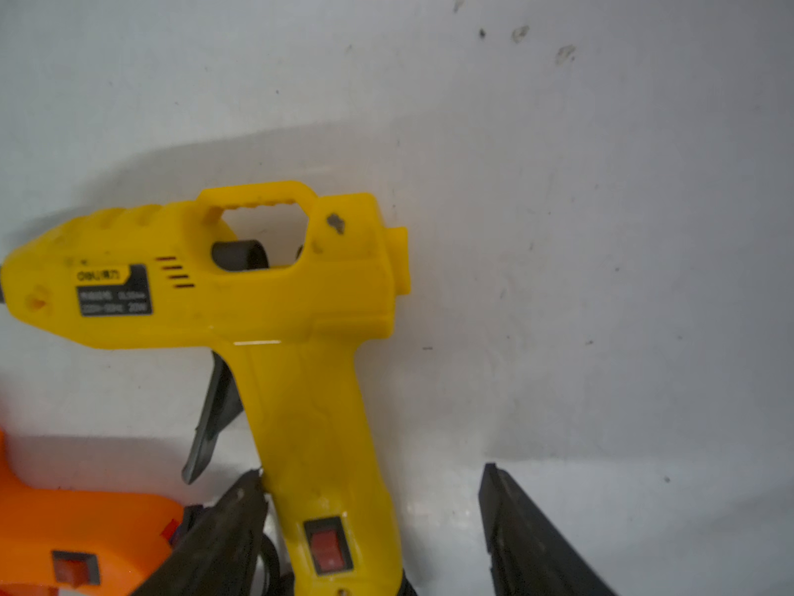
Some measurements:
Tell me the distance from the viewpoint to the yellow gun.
About 7.7 centimetres

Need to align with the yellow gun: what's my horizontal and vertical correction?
Left 5.4 centimetres, up 5.7 centimetres

